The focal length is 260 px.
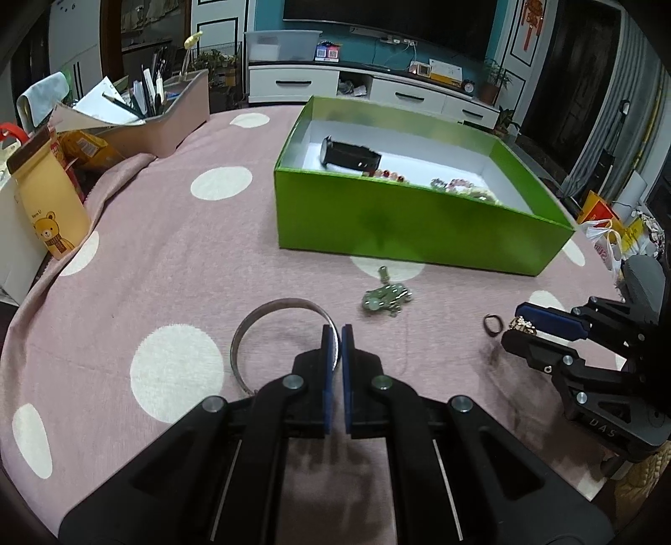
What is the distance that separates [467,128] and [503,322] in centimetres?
27.0

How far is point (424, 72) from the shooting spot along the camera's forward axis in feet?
5.135

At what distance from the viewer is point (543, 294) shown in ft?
0.694

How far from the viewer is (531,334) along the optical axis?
0.402 ft

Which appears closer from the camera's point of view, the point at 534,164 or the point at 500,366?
the point at 500,366

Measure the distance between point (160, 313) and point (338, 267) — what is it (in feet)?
0.468

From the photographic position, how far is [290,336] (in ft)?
0.531

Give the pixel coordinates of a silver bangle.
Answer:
(267, 310)

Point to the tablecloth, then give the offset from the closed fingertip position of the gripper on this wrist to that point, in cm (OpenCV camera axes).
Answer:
(167,260), offset (-14.2, -4.0, 5.5)

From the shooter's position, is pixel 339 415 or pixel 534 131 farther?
pixel 534 131

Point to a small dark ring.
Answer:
(491, 325)

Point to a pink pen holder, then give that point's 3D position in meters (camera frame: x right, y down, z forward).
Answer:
[167, 122], at (-0.237, -0.202, 0.264)

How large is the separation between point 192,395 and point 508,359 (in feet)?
0.754

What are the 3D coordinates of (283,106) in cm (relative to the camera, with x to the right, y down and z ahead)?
(-10.3, -31.5, 43.2)

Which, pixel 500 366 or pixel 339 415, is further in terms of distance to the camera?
pixel 500 366

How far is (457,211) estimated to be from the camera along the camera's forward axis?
6.58 inches

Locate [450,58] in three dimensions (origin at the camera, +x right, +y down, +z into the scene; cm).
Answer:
(97.1, -176.1, 148.7)

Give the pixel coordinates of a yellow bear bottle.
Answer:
[48, 205]

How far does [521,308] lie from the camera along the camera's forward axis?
148 mm

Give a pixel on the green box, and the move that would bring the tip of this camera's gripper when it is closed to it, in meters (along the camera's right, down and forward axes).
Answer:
(420, 227), offset (0.062, -0.063, 0.050)

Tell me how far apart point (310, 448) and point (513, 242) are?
221 millimetres

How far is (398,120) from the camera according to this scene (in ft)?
0.977

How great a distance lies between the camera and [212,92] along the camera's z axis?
1257 mm
